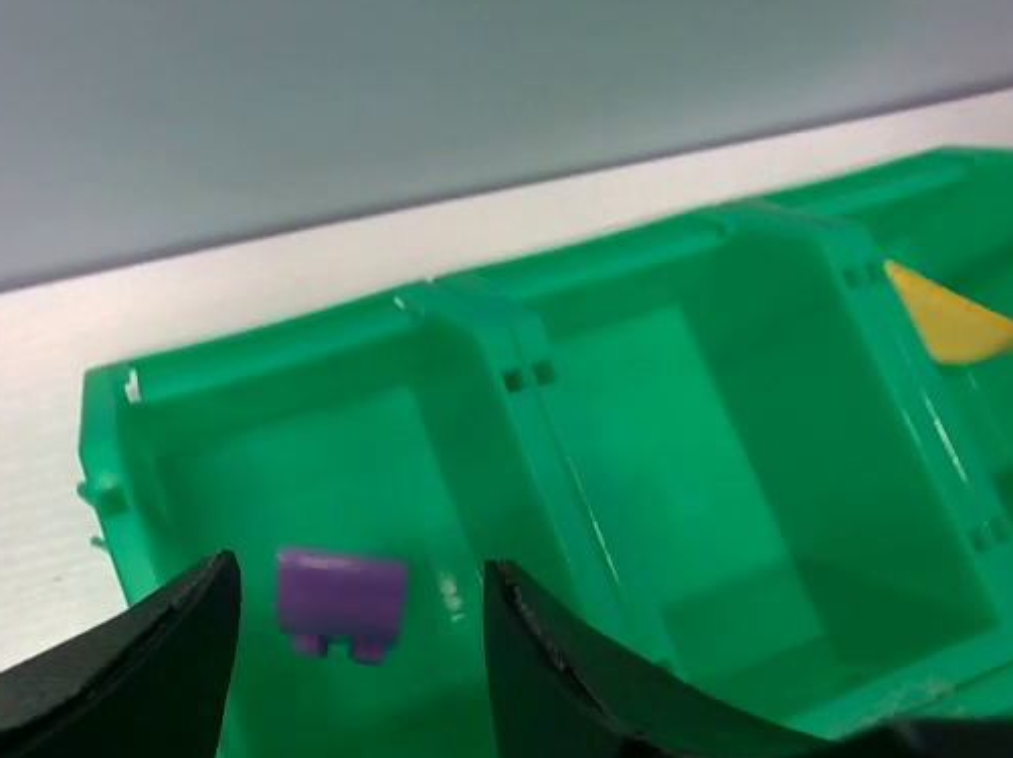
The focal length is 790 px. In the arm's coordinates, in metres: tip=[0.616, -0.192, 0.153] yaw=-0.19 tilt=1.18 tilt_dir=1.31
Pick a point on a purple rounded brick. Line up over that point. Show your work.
Purple rounded brick: at (332, 595)
Where the gripper would land: (324, 624)
Error right in the image ≈ 0.002 m
Error up in the image ≈ 0.009 m
Image right, in the arm's axes = (cos(yaw), sin(yaw)) = (cos(-0.19), sin(-0.19)) = (0.982, -0.189)
Image up, in the arm's axes = (-sin(yaw), cos(yaw)) = (0.189, 0.982)
Move = error right * image right + error up * image up = 0.002 * (0.982, -0.189) + 0.009 * (0.189, 0.982) = (0.004, 0.008) m
New position = tip + move = (0.616, -0.192) + (0.004, 0.008) = (0.620, -0.184) m
Distance to move = sqrt(0.004^2 + 0.008^2) = 0.009 m
Lined up before the move (within 0.02 m)? 0.009 < 0.02, so yes
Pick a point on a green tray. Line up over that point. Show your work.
Green tray: at (690, 413)
Where the gripper would land: (324, 624)
Error right in the image ≈ 0.146 m
Error up in the image ≈ 0.090 m
Image right, in the arm's axes = (cos(yaw), sin(yaw)) = (cos(-0.19), sin(-0.19)) = (0.982, -0.189)
Image up, in the arm's axes = (-sin(yaw), cos(yaw)) = (0.189, 0.982)
Move = error right * image right + error up * image up = 0.146 * (0.982, -0.189) + 0.090 * (0.189, 0.982) = (0.160, 0.061) m
New position = tip + move = (0.616, -0.192) + (0.160, 0.061) = (0.776, -0.131) m
Distance to move = sqrt(0.160^2 + 0.061^2) = 0.171 m
Lined up before the move (within 0.02 m)? 0.171 >= 0.02, so no
